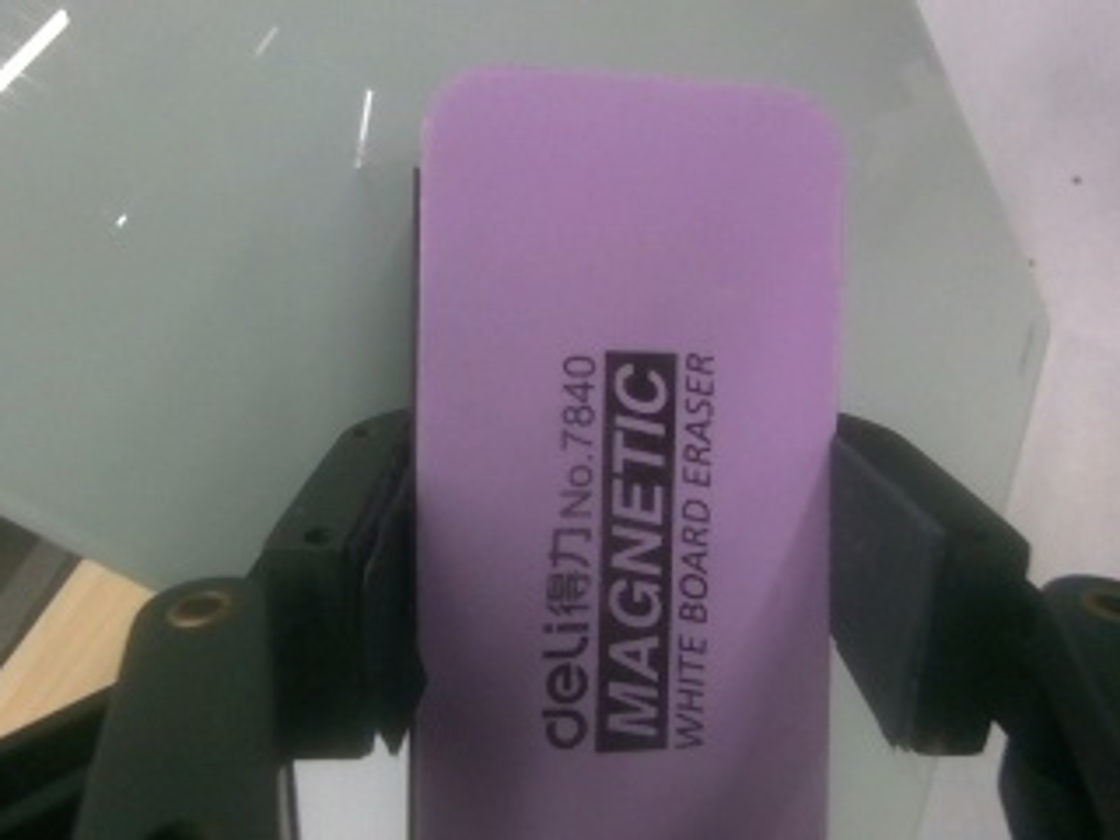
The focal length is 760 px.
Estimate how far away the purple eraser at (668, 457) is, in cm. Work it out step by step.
True span ≈ 4.4 cm
Endpoints: (416, 453), (822, 461)
Apparent span = sqrt((822 - 416)^2 + (461 - 453)^2) = 406 px
Depth = focal length * true span / apparent span = 760 * 4.4 / 406 = 8.2 cm
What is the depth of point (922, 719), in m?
0.07
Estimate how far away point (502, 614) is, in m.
0.08
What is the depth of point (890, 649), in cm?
7.4
